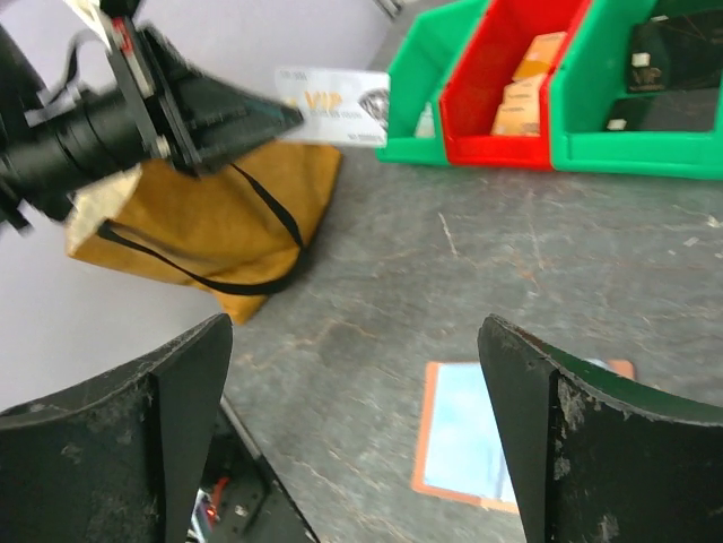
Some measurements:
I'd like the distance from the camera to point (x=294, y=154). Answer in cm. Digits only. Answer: 62
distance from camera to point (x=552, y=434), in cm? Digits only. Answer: 9
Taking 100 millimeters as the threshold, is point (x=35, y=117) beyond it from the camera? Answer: yep
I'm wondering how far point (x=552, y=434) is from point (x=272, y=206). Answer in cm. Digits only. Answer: 47
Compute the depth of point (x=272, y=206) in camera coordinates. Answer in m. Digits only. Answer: 0.53
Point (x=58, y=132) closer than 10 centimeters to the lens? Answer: nope
